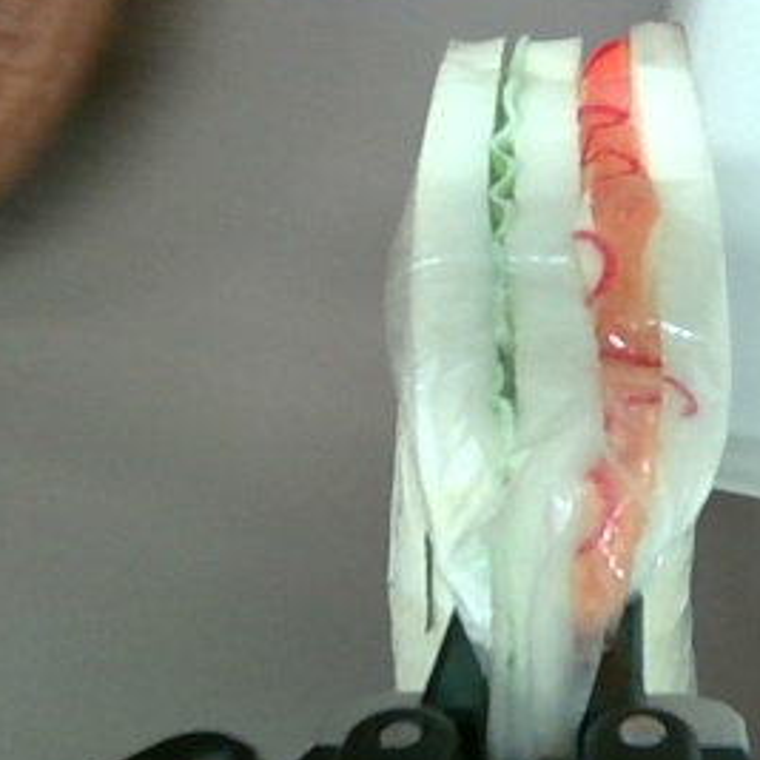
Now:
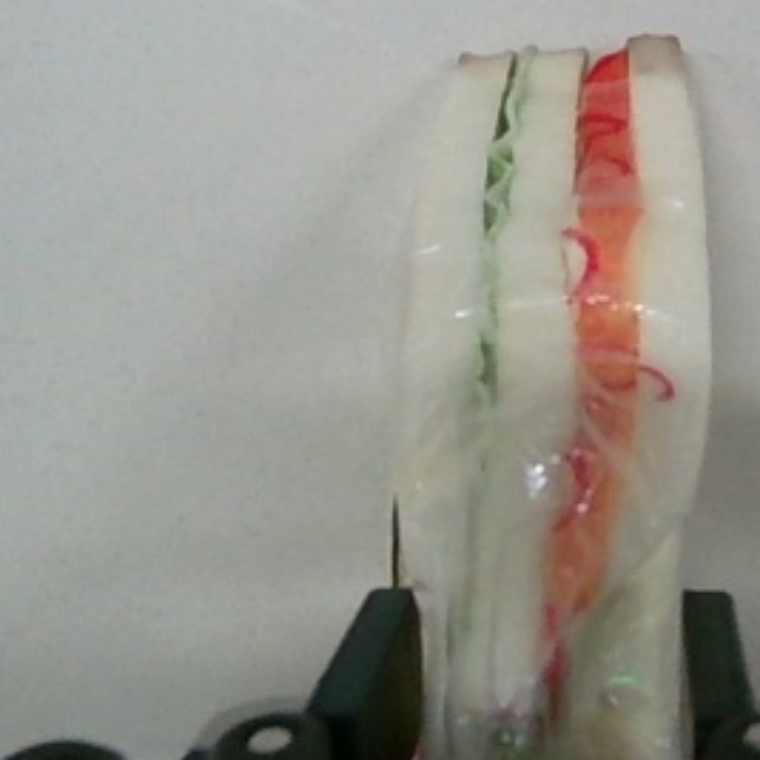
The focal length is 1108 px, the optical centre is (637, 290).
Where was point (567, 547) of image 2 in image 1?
moved
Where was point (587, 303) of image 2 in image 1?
moved
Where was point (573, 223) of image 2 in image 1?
moved
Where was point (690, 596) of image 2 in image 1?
on the gripper
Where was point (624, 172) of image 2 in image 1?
moved
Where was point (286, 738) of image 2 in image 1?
on the gripper
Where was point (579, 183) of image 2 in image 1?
moved
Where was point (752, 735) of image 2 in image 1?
on the gripper
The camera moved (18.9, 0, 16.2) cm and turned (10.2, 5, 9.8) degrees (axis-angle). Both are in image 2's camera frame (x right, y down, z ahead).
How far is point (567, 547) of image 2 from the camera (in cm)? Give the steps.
Match in image 1: it moved, so can't triangulate
Estimated depth ≈ 14.9 cm
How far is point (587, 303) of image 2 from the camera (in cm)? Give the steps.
Match in image 1: it moved, so can't triangulate
Estimated depth ≈ 15.8 cm
